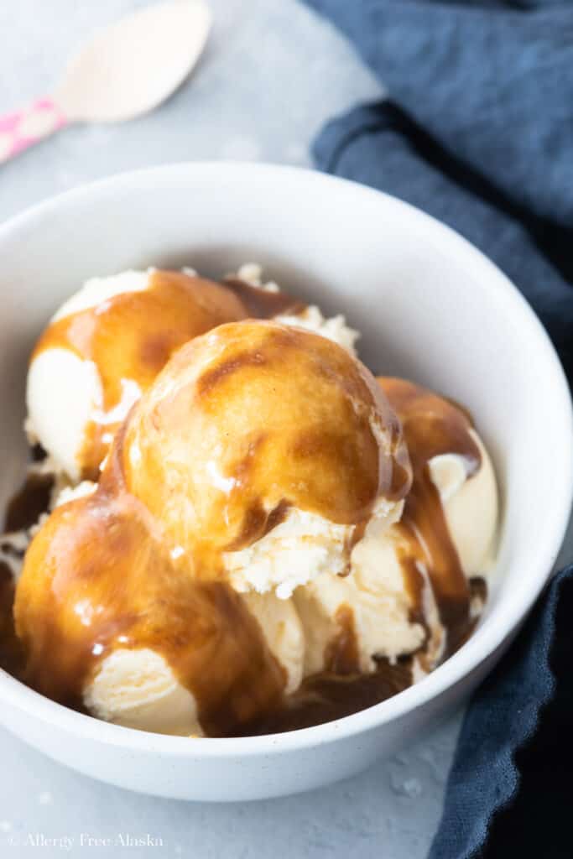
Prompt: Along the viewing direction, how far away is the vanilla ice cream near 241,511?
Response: Approx. 0.290 m.

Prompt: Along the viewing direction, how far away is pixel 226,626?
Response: Approx. 0.304 m.

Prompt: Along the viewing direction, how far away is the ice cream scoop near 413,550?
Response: Approx. 0.325 m.

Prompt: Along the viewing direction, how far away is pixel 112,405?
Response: Approx. 0.332 m.

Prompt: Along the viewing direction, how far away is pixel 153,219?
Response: Approx. 0.367 m.

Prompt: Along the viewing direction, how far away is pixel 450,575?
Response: Approx. 0.329 m.

